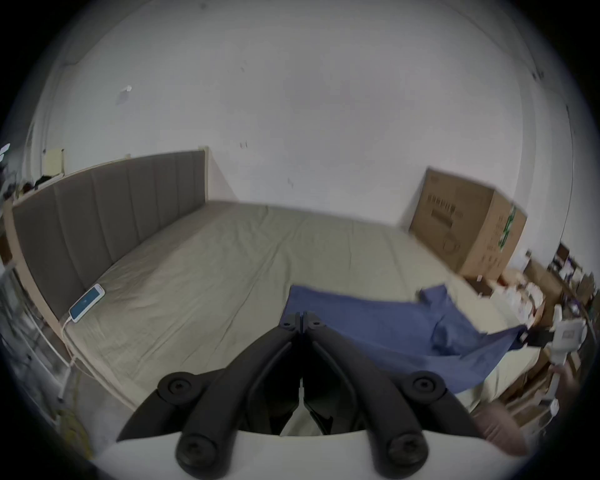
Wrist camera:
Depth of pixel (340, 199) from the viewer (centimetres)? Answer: 112.7 cm
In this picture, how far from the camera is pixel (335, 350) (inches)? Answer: 2.6 in
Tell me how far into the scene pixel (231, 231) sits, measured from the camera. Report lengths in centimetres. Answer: 75.8 cm
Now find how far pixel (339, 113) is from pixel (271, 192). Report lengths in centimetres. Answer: 66.5 cm
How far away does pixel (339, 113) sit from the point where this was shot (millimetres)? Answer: 879 mm
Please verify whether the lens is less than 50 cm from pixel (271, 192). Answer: no
